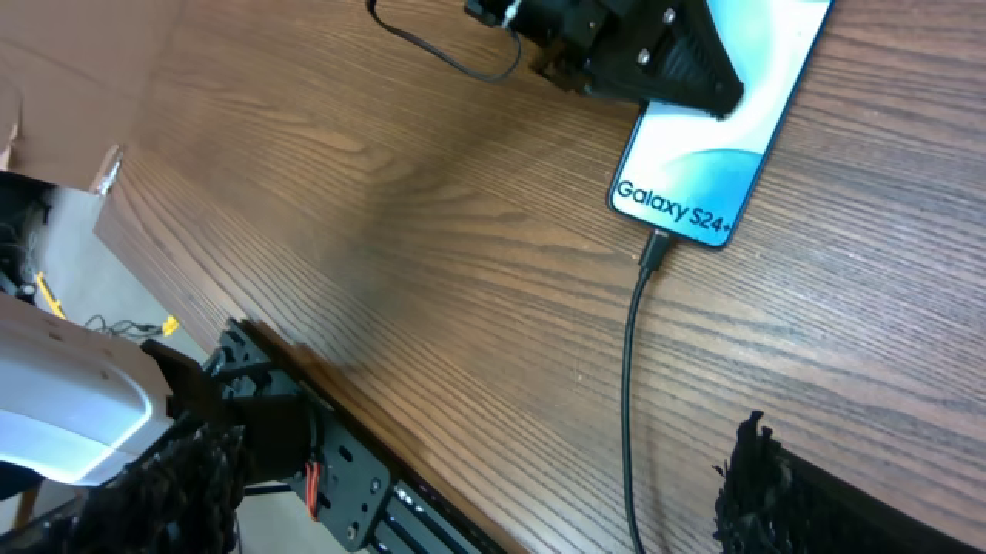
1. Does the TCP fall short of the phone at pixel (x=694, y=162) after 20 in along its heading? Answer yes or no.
No
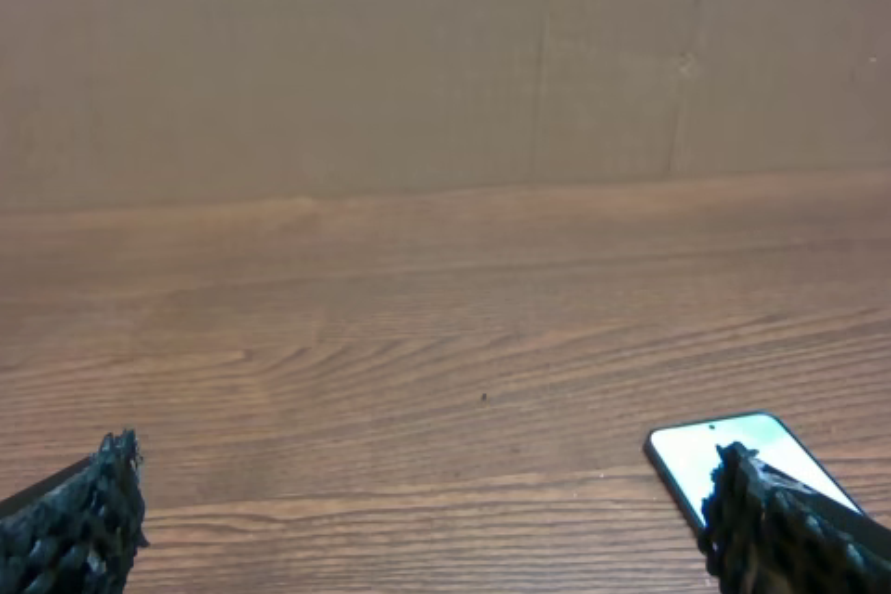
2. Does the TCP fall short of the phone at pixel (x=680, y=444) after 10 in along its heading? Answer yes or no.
No
